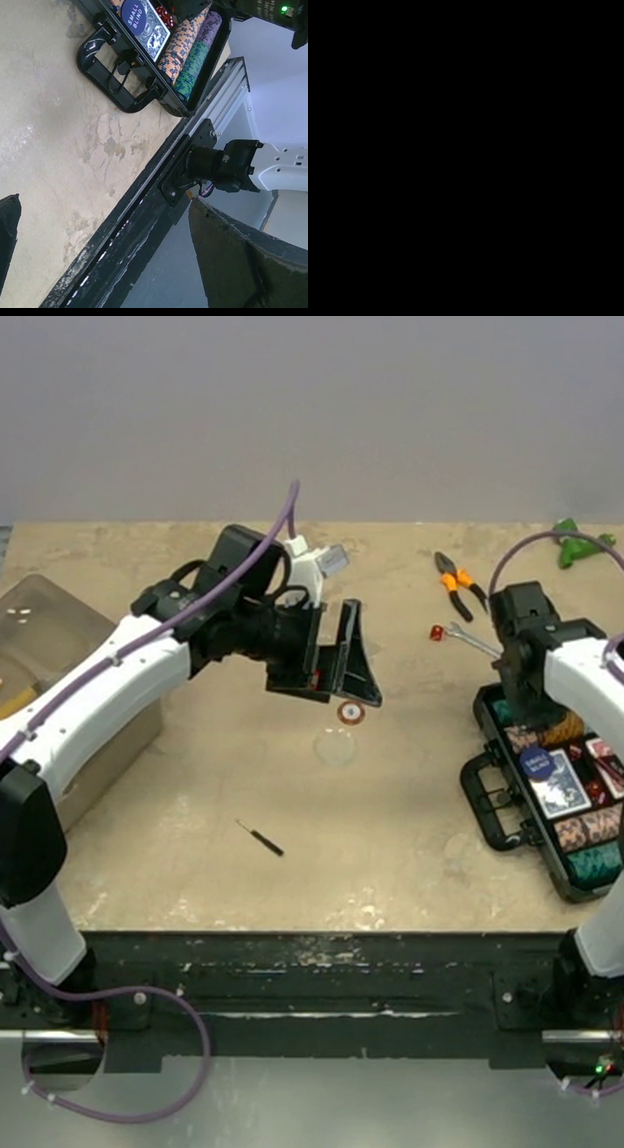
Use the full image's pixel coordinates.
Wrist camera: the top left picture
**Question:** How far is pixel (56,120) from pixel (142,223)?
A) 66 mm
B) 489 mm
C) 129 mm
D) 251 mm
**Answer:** D

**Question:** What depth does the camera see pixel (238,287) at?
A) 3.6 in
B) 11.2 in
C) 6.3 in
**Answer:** A

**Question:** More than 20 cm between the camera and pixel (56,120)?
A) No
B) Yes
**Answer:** B

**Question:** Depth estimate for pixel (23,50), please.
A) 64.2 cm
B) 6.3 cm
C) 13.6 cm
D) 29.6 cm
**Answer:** D

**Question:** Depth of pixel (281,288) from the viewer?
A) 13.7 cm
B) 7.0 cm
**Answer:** B

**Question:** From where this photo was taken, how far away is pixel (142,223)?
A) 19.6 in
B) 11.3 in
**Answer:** A

